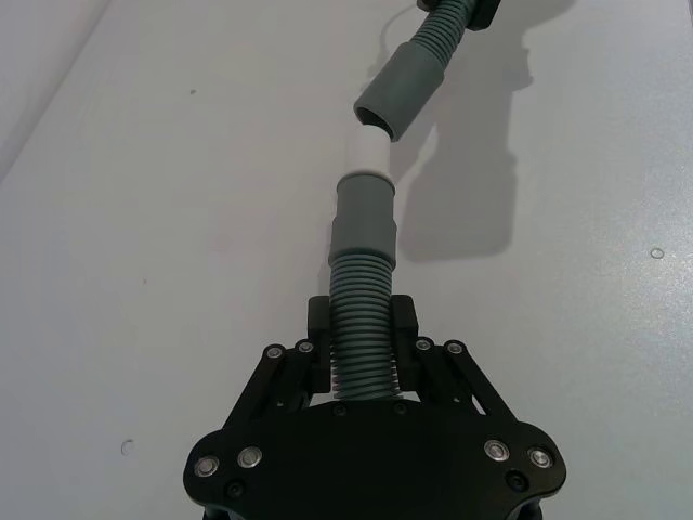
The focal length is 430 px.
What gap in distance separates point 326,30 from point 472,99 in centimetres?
16.5

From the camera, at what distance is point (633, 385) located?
17.8 cm

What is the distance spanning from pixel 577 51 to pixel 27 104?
1.826ft

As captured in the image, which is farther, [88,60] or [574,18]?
[88,60]

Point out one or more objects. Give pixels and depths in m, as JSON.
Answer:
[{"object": "white spigot", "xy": [366, 151], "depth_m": 0.181}]

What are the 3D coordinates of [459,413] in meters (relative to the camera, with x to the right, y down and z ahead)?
(0.031, 0.041, 0.115)

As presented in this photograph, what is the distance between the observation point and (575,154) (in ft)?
0.767

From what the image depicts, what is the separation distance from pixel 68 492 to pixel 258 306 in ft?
0.511

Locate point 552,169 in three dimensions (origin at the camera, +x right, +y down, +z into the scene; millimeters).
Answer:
(115, -51, 234)

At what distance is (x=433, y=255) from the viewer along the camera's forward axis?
0.776 ft

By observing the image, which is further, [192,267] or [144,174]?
[144,174]

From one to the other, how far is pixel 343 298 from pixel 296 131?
196mm

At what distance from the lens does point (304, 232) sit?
276 mm

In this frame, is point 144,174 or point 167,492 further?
point 144,174

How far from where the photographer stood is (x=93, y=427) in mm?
265

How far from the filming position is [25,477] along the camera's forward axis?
0.867ft

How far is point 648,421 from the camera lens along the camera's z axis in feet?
0.560

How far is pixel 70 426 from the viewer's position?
10.66 inches
